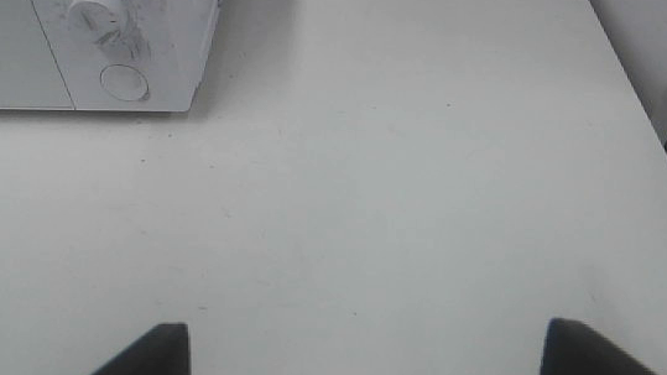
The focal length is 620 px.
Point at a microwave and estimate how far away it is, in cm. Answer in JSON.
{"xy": [95, 21], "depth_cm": 43.2}
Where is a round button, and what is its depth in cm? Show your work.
Location: (123, 81)
Endpoints: (100, 82), (147, 82)
Span in pixels = 147 - 100 = 47 px
Actual span ≈ 3.6 cm
Distance = focal length · actual span / span in pixels = 620 · 3.6 / 47 = 47.5 cm
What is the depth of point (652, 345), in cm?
39.3
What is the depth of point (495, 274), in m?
0.428
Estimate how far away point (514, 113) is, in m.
0.548
